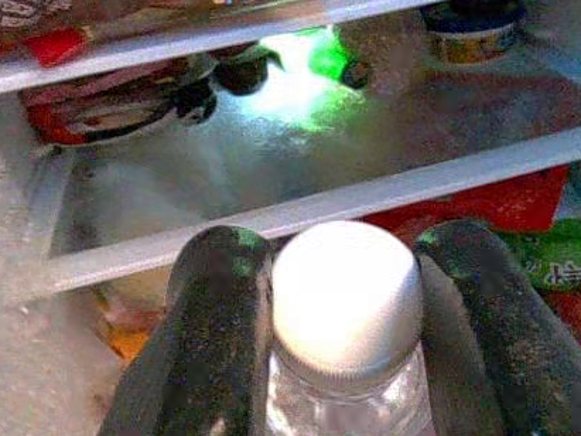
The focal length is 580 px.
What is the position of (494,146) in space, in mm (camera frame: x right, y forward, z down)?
(179, 499, -63)

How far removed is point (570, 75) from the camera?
1.772 ft

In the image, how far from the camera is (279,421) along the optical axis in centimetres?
10.4

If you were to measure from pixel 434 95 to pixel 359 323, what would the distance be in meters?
0.53

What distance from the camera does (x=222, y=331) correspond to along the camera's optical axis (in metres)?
0.07

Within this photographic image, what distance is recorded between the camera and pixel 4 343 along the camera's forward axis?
293 millimetres

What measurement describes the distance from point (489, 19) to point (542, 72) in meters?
0.08

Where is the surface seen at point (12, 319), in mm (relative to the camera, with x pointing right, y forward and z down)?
(-140, 291, 51)

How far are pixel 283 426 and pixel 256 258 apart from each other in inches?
1.47

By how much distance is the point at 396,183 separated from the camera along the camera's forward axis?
0.45 m

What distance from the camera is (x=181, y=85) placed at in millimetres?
583

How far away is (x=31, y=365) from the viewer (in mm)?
306

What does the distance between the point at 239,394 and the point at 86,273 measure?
1.271ft

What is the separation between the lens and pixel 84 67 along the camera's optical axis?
1.073 ft

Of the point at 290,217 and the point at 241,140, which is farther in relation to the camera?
the point at 241,140

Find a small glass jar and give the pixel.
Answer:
(345, 340)

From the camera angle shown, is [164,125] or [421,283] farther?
[164,125]

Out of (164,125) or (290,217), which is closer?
(290,217)
